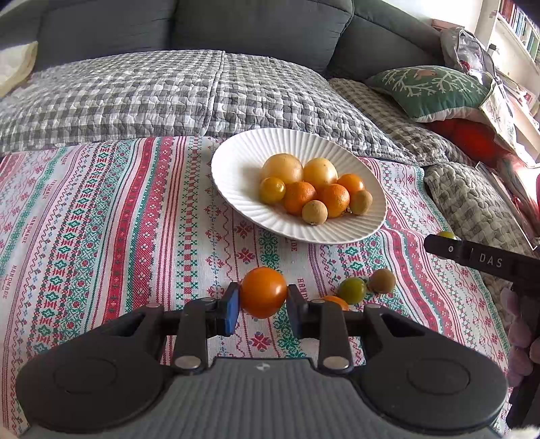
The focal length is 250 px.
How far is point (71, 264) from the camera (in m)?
0.19
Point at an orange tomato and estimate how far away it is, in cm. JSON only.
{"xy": [262, 292], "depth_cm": 14.2}
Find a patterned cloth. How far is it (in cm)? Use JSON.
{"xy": [101, 236], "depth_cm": 21.9}
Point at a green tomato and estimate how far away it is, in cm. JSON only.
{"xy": [352, 289], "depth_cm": 21.6}
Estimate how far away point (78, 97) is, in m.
0.30
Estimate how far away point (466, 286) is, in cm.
26.1
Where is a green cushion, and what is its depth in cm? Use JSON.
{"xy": [429, 88], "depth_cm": 43.7}
